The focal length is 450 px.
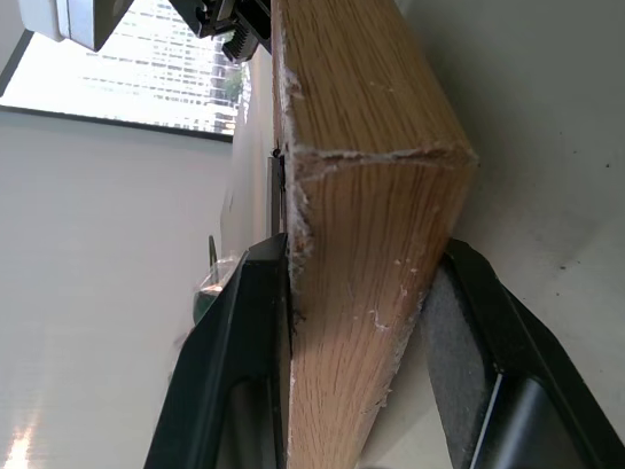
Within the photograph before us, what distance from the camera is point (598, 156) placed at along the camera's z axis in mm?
76

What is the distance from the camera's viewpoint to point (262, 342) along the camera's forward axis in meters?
0.065

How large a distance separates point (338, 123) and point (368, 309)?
0.038 m

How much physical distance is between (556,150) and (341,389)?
0.076 meters

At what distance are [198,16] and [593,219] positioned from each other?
177 millimetres

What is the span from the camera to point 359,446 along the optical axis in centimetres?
16.2

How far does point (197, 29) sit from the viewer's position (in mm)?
197

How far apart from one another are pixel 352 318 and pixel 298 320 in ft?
0.037

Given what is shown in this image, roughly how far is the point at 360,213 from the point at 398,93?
0.079 feet

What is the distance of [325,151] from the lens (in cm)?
6.7

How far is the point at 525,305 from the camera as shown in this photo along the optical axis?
8.2cm

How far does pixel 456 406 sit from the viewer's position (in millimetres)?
74

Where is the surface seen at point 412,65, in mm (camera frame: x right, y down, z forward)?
(20, -33, 88)

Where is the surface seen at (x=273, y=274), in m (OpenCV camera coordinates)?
(-0.007, 0.007, 0.077)

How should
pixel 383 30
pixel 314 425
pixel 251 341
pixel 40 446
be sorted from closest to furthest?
pixel 251 341, pixel 383 30, pixel 314 425, pixel 40 446

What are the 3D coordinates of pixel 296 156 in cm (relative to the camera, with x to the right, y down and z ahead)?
(-0.2, -1.1, 6.6)

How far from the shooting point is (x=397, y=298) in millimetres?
88

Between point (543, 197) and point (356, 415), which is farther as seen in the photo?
point (356, 415)

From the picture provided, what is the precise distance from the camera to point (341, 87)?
0.078 metres

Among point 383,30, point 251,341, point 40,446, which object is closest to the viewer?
point 251,341

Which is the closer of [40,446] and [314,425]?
[314,425]

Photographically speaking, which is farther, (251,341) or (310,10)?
(310,10)

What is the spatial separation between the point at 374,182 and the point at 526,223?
0.033m
